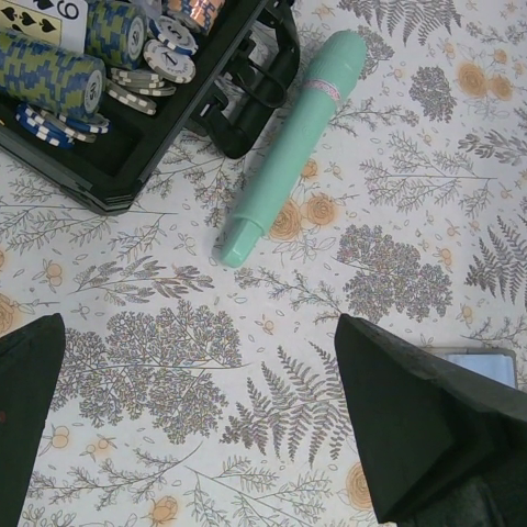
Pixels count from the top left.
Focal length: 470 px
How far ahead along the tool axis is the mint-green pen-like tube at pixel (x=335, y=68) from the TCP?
30.8cm in the pointing direction.
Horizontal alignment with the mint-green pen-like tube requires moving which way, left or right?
For the mint-green pen-like tube, it's right.
